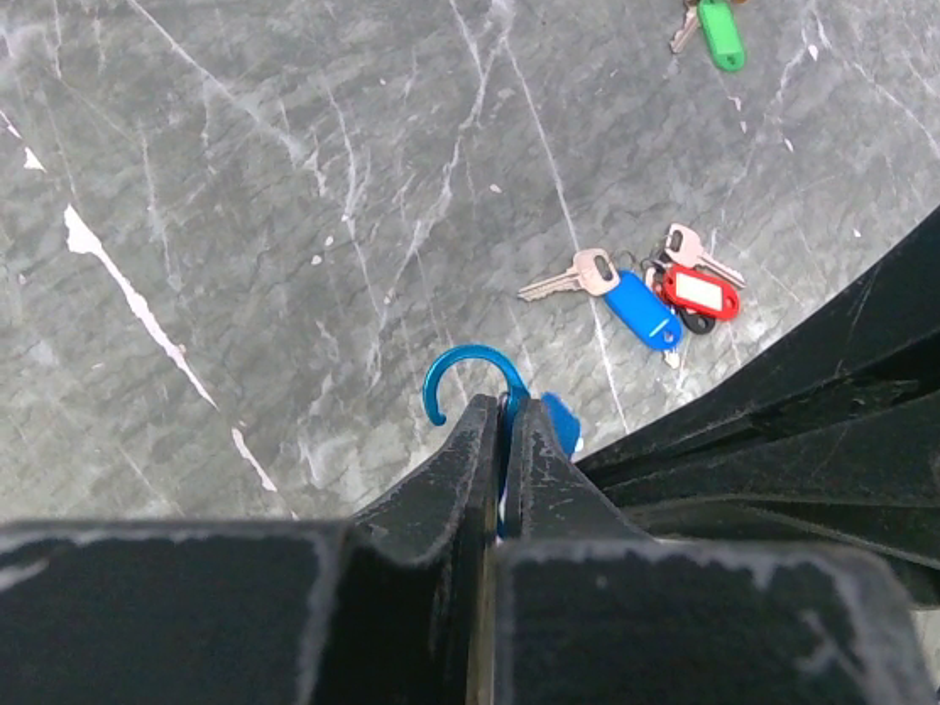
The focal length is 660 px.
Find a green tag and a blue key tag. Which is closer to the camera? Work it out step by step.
Green tag: at (715, 14), depth: about 39.5 cm
Blue key tag: at (633, 301), depth: about 33.3 cm
Comparison: 33.3 < 39.5
Answer: blue key tag
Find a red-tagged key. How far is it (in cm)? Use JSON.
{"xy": [697, 289], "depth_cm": 34.5}
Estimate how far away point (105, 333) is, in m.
0.262
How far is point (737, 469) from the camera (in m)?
0.114
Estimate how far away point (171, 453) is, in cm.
26.0
